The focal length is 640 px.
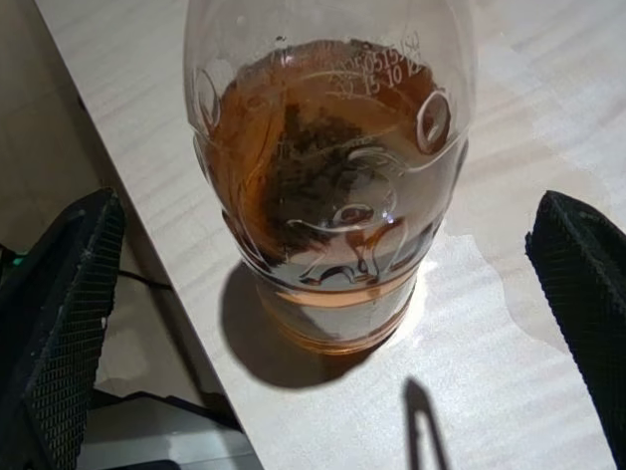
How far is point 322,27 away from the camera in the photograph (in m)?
0.109

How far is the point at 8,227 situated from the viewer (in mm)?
1214

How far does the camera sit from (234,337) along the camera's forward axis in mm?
282

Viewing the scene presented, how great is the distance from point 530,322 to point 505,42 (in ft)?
0.466

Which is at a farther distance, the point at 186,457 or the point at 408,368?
the point at 186,457

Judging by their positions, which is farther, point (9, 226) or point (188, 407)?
point (9, 226)

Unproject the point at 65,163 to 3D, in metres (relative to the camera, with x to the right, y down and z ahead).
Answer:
(-0.495, -0.142, 1.251)

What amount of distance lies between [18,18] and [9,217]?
0.501 meters

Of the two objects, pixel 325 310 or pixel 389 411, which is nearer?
pixel 325 310

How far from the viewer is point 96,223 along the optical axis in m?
0.106

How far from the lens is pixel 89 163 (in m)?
1.245

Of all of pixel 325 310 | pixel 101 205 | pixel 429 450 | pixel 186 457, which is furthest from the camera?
pixel 186 457

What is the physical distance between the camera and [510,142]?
1.002 feet

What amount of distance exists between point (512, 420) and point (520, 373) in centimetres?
1.9

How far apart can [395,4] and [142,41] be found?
26.9 cm

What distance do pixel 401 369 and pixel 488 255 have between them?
6.4cm

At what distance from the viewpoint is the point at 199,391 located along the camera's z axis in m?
1.041

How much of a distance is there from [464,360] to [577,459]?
0.056m

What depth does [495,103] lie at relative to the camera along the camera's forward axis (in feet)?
1.028

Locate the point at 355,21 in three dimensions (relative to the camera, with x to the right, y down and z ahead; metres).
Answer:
(0.007, -0.036, 0.109)

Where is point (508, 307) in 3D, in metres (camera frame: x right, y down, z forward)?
(0.082, 0.031, 0.278)

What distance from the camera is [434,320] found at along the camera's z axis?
27.8 centimetres

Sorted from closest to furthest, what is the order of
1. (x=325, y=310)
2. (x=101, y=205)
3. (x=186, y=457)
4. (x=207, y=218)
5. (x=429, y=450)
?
1. (x=101, y=205)
2. (x=325, y=310)
3. (x=429, y=450)
4. (x=207, y=218)
5. (x=186, y=457)
